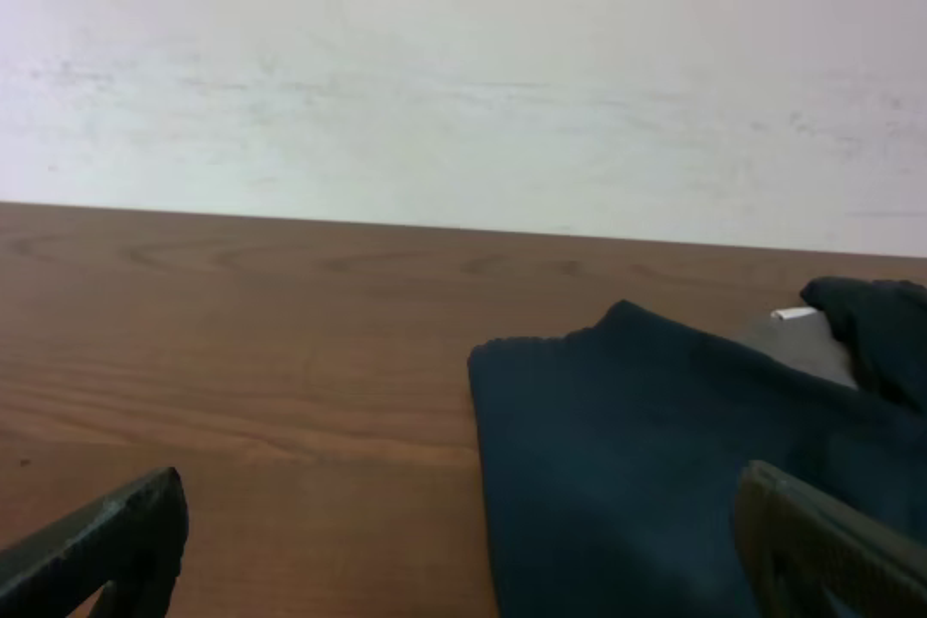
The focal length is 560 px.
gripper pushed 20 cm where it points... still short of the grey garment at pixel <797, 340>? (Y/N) Y.
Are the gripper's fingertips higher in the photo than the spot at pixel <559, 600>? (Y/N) Y.
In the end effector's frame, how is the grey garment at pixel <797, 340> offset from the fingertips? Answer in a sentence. The TCP reaches the grey garment at pixel <797, 340> after a tool-frame translation of 25.2 cm to the right, 12.3 cm down and 29.4 cm forward.
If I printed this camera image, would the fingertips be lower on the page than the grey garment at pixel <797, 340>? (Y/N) Y.
